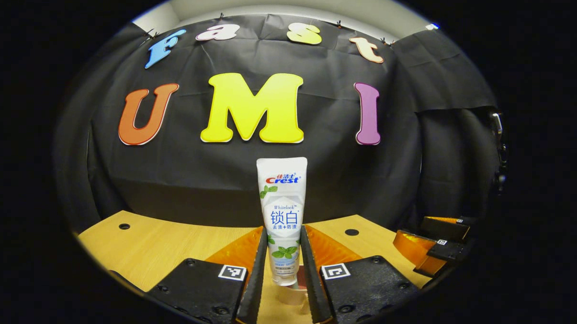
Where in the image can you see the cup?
[292,293]

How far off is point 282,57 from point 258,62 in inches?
4.28

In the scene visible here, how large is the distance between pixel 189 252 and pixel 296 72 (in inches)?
30.49

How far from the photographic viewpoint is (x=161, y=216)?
1.260 ft

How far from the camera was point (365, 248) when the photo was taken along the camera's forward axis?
0.354 meters

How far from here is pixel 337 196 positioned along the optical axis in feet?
1.840

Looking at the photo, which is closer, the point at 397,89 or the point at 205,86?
the point at 205,86

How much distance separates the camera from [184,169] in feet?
1.340

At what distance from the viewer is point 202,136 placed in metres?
0.432

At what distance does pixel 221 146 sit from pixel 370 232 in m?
0.624

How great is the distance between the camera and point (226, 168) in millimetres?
455

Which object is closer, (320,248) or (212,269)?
(212,269)

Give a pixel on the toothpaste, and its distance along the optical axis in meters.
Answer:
[282, 212], 0.117 meters

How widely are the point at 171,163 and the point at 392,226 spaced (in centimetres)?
93.7

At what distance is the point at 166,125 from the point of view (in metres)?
0.387

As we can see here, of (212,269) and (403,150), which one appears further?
(403,150)

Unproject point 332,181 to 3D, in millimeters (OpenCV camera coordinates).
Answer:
(163, 81, 545)

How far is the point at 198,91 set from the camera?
42.5cm

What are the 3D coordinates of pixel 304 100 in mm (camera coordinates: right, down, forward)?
(60, -252, 512)
